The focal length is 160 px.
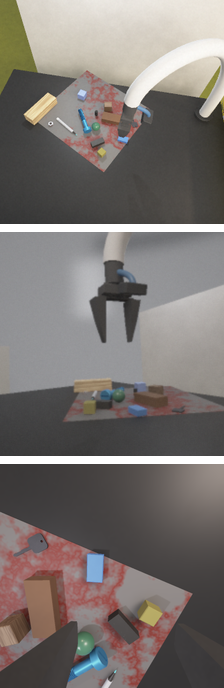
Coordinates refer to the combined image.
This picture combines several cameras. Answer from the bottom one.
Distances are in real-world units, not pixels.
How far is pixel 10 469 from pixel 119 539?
0.189m

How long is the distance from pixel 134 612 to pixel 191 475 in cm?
23.4

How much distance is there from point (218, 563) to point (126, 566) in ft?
0.501

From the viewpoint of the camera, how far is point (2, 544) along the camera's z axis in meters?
0.268

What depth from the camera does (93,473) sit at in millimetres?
238

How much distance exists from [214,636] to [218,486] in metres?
0.257

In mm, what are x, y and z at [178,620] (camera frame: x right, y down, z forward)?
(121, 83, 297)

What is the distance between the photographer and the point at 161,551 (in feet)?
0.869

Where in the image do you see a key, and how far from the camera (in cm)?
(34, 544), 26.3 cm

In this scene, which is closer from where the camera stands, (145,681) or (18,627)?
(18,627)

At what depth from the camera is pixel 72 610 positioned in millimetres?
296

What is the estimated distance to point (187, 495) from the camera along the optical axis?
24.2 centimetres

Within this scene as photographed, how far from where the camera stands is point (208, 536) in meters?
0.257

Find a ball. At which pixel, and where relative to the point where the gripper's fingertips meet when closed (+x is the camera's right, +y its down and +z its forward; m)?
(85,643), offset (-0.055, 0.074, 0.164)

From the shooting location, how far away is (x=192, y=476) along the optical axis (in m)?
0.235

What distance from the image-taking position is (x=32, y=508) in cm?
25.3

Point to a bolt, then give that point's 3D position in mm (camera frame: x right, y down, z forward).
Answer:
(93, 661), at (-31, 147, 282)

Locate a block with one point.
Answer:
[149,612]

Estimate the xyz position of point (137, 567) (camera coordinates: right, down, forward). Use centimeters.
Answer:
(4.2, -1.4, 27.3)
